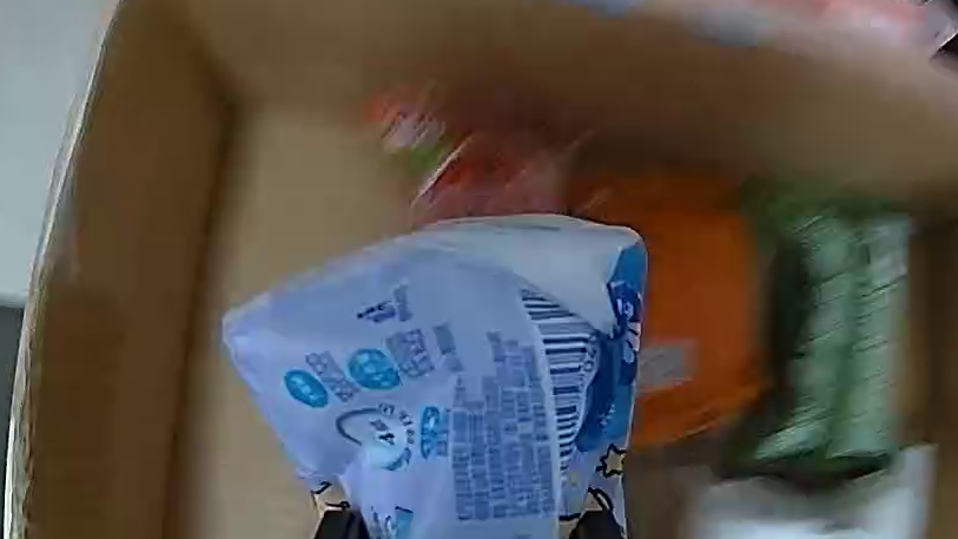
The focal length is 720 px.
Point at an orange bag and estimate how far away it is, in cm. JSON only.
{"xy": [701, 342], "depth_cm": 25.4}
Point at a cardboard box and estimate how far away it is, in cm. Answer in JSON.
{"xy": [223, 162], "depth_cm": 26.7}
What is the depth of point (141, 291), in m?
0.207
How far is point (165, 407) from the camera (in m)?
0.234
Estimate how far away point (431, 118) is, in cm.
26.3
